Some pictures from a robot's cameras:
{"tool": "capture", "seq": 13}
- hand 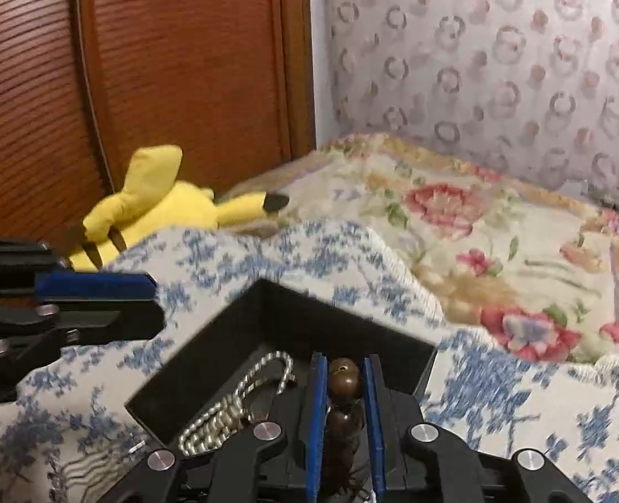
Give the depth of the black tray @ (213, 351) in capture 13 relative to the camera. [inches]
8.3 inches
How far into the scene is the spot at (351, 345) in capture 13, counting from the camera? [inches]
8.1 inches
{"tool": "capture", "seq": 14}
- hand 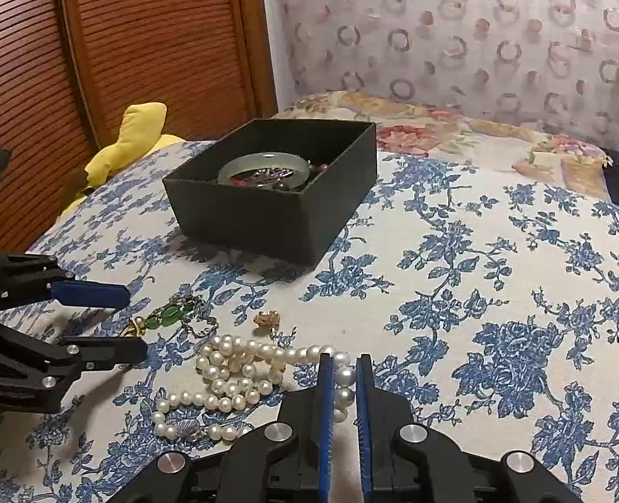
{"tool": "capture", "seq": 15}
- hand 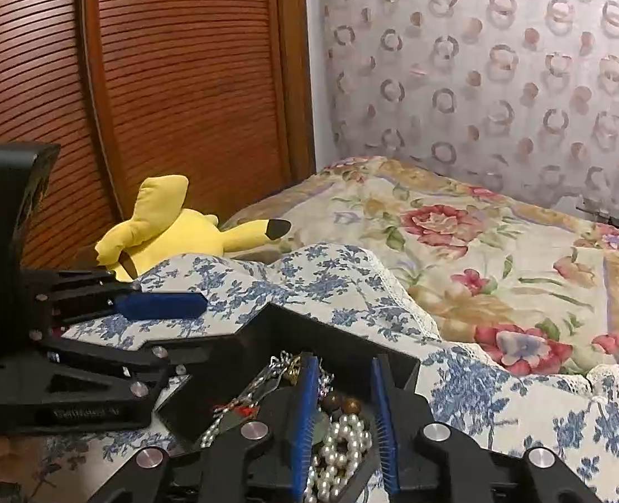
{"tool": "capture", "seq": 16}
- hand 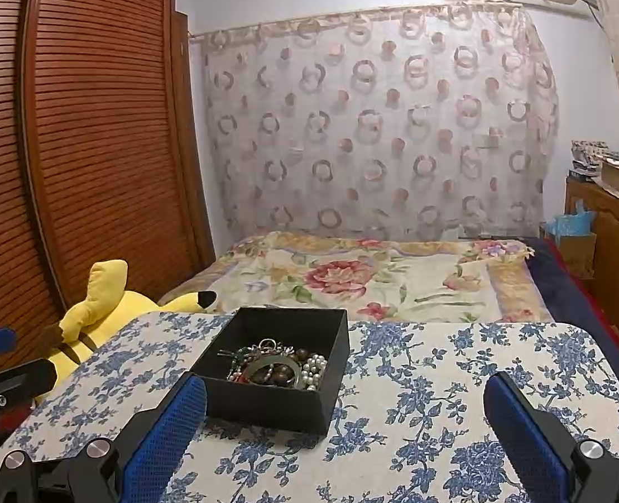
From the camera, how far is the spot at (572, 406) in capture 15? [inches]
7.7 inches
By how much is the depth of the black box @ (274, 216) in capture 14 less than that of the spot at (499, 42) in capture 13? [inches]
45.1 inches
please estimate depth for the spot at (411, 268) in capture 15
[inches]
32.8 inches
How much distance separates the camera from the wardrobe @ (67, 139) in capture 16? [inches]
31.9 inches
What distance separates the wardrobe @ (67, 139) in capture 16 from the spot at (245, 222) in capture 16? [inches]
66.1 inches
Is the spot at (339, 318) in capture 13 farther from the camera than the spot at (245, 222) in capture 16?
no
